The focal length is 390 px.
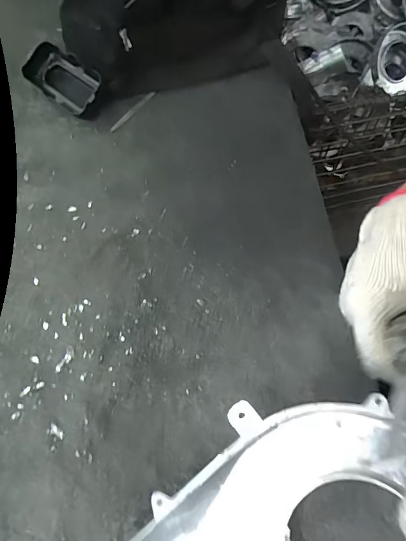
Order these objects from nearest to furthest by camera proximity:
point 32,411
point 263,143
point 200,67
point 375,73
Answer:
point 32,411
point 263,143
point 200,67
point 375,73

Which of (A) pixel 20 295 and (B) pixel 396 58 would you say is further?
(B) pixel 396 58

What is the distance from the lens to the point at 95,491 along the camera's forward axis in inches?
10.41

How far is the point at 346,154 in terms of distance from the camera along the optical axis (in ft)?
3.238

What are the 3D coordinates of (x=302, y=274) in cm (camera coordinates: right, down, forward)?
(8.8, 0.4, 34.2)

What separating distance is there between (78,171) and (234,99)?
0.197 m

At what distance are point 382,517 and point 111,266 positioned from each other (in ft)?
0.902

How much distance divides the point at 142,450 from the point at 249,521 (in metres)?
0.087

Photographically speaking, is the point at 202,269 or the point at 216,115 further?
the point at 216,115

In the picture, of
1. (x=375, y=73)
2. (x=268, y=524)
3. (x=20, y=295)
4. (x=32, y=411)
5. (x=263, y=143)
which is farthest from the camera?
(x=375, y=73)

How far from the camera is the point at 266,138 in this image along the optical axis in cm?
42.4

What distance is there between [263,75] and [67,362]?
383mm

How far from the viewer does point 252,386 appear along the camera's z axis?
294 mm

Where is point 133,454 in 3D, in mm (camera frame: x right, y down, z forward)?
(-50, 131, 276)

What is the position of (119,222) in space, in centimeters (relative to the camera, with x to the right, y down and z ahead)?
(-8.0, -4.5, 36.7)

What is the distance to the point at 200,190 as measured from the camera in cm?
39.1

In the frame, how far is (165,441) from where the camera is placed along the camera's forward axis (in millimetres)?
279

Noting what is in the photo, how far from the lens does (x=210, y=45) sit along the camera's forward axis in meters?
0.470

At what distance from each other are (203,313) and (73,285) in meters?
0.117

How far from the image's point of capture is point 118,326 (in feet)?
1.048

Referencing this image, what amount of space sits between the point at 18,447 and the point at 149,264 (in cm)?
17.2

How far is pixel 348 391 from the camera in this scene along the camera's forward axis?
0.287 meters

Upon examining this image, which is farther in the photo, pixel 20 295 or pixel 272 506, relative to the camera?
pixel 20 295
